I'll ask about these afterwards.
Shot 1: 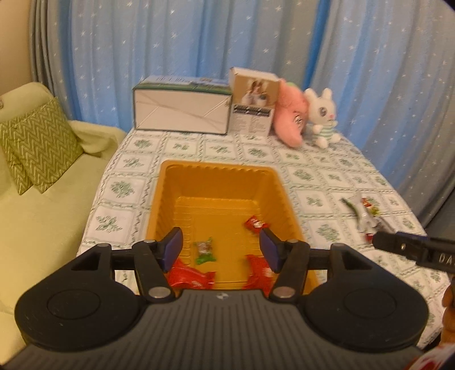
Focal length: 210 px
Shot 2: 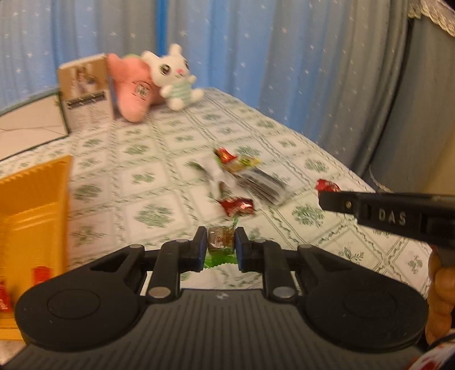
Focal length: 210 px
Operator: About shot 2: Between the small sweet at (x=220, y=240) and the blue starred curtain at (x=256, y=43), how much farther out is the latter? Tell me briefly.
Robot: 595 millimeters.
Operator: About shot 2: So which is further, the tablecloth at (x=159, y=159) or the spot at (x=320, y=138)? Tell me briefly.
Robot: The farther one is the spot at (x=320, y=138).
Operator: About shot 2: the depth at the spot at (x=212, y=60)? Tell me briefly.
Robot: It's 732 millimeters away.
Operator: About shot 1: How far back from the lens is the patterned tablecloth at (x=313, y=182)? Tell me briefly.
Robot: That's 488 millimeters.
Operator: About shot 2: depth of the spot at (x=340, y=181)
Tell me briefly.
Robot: About 351 millimeters.
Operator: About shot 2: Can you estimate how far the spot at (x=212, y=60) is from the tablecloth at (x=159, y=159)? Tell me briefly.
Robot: It comes to 560 millimeters.
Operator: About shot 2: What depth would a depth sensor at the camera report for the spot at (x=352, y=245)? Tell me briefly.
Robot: Somewhere near 244 millimeters.
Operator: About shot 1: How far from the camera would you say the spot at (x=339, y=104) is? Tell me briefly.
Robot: About 778 millimeters from the camera.
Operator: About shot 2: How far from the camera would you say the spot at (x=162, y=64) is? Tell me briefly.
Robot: About 477 millimeters.
